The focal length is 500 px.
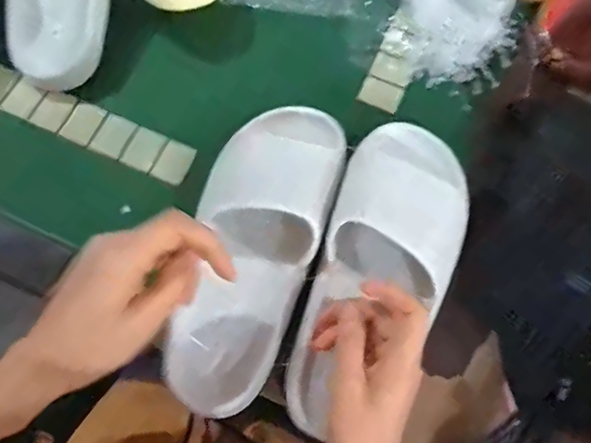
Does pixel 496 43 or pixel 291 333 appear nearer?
pixel 291 333

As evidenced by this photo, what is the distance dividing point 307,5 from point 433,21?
125mm

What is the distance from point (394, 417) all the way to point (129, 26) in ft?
1.309

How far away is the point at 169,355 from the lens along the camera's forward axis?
378 millimetres

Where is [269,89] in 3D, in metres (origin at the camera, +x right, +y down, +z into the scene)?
(-0.025, -0.130, 0.485)

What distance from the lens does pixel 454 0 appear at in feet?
1.589

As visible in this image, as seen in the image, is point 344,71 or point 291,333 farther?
point 344,71

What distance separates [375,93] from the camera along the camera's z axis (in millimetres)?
482

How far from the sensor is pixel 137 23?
45.5 cm

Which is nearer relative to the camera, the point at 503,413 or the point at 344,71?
the point at 503,413

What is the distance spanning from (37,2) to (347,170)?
0.314m

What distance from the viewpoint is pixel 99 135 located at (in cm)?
45.3

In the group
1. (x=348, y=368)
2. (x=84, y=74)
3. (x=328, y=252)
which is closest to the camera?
(x=348, y=368)

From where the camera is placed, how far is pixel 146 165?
17.57 inches

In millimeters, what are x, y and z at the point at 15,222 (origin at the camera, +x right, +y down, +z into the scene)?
(-279, 1, 494)

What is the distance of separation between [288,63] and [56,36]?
0.213 m

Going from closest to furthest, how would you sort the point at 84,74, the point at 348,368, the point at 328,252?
the point at 348,368, the point at 328,252, the point at 84,74

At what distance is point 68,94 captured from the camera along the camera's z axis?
0.464 meters

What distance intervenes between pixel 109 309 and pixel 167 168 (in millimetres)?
194

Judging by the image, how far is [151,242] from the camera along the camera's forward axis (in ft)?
0.934

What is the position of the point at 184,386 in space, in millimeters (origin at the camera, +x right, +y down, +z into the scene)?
(-84, 125, 374)

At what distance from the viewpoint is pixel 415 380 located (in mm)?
335

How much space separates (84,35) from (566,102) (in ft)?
1.480
